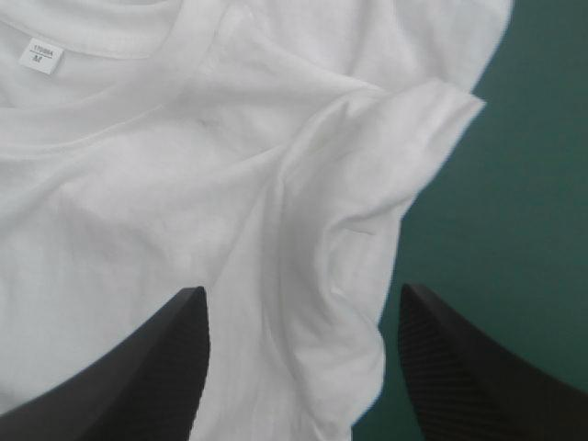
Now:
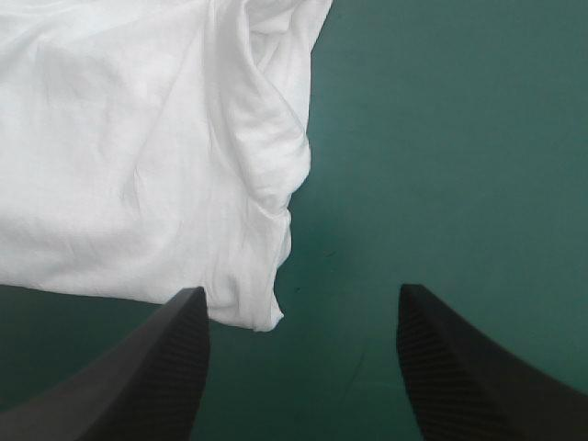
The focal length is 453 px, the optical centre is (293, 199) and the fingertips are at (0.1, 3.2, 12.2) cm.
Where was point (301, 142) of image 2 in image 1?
[375, 353]
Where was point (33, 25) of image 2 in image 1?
[56, 171]
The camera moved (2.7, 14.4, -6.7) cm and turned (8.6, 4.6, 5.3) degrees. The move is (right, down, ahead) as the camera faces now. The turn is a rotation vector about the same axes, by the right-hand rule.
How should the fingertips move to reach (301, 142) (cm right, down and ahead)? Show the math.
Same point in image 1: (375, 353)
Lens distortion: small
Without the rotation = (375, 353) rotated by (-8.6, -4.6, -5.3) degrees = (360, 424)
Shift in y = 424 - 142 = 282 px
Pixels from centre = 424 - 199 = 225 px
Depth = (focal length * move down - pixels from centre * move ahead) / shift = (453 * 14.4 - 225 * (-6.7)) / 282 = (6523.2 - (-1507.5)) / 282 = 8030.7 / 282 = 28.5 cm
Right of the camera = (x - centre x) * depth / focal length = (301 - 293) * 28.5 / 453 = 0.5 cm
Down from the camera = (y - centre y) * depth / focal length = (142 - 199) * 28.5 / 453 = -3.6 cm
Offset = (right, down, depth) - fingertips = (0.5, -3.6, 28.5) - (0.1, 3.2, 12.2) = (0.4, -6.8, 16.3) cm
If I closed now, would that point be between the fingertips? no
